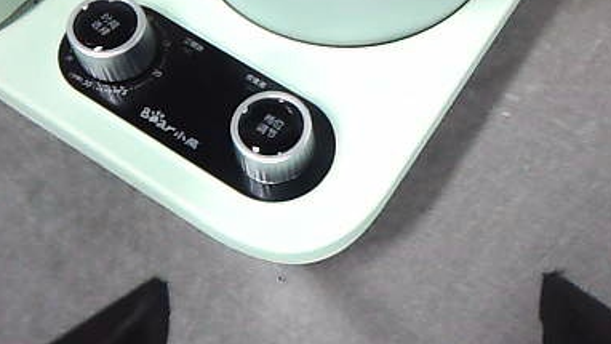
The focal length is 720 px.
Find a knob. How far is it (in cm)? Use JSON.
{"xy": [112, 40], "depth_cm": 30.1}
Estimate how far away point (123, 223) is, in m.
0.344
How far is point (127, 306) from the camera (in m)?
0.110
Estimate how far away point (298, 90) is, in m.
0.316
